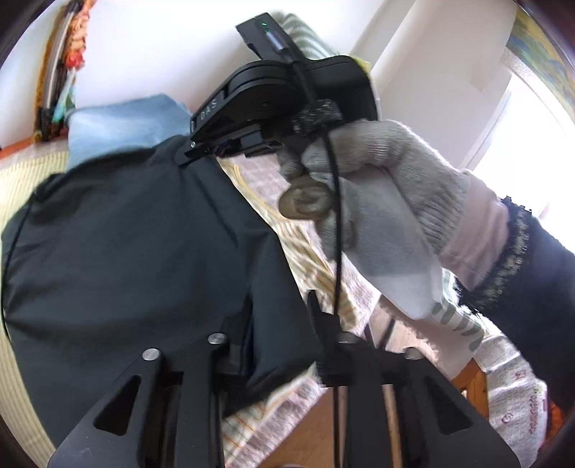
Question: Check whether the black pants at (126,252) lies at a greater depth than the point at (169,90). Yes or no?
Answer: no

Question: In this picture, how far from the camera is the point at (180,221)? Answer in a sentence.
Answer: That's 18.3 cm.

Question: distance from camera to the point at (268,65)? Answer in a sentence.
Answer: It's roughly 9.2 cm from the lens.

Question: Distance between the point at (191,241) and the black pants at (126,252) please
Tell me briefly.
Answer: Looks like 5.8 cm.

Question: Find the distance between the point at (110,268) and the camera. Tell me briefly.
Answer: 13.1 cm from the camera.

